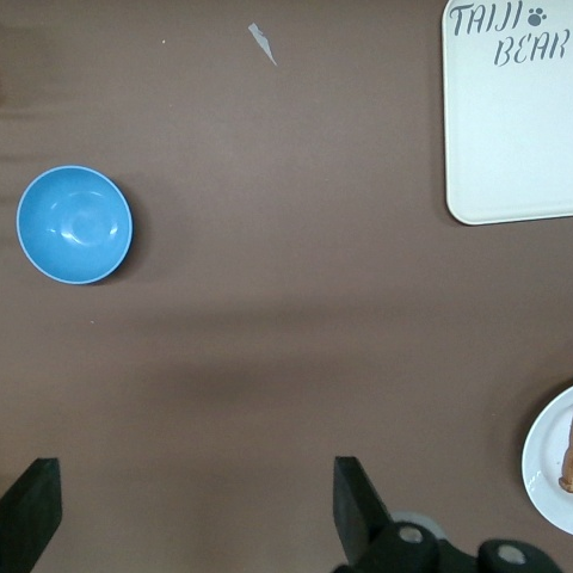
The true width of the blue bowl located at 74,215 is 13.1 cm.
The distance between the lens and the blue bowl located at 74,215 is 56.2 cm.
